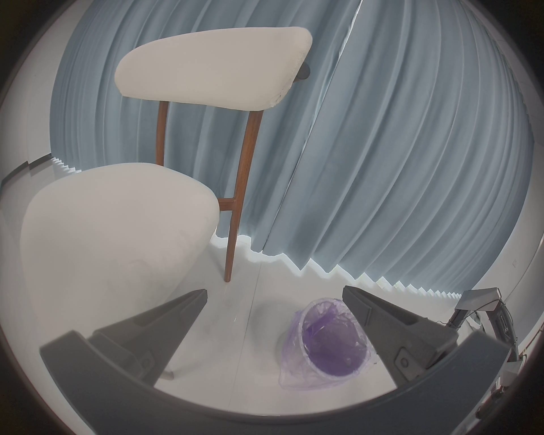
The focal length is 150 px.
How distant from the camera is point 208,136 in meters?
0.494

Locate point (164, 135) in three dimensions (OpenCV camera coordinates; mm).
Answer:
(-332, -255, 354)

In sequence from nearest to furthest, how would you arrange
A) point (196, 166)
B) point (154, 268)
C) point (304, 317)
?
point (154, 268)
point (304, 317)
point (196, 166)

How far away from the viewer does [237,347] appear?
0.385m

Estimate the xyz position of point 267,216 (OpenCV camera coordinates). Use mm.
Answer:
(-18, -4, 630)

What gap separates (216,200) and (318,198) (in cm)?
46.8

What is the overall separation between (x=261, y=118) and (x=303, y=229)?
538mm

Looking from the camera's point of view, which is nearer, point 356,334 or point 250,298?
point 356,334

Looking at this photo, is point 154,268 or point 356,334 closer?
point 154,268

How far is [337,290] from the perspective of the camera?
73.2cm

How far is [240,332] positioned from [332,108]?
33.31 inches

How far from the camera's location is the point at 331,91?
14.59 inches

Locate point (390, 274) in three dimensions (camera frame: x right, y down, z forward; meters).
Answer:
(0.844, 0.403, 0.825)

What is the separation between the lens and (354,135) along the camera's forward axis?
0.466m

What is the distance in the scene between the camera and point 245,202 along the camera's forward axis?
0.670m

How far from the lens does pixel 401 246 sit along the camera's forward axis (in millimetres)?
669

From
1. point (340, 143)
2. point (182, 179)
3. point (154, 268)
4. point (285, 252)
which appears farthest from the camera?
point (285, 252)

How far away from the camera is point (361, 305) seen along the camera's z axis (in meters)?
0.066

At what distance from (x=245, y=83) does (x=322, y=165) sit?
0.456m

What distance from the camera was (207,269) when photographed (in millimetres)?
604

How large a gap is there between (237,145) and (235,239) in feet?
1.141

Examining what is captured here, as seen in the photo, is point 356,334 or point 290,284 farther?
point 290,284

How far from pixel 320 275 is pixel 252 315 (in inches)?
18.40
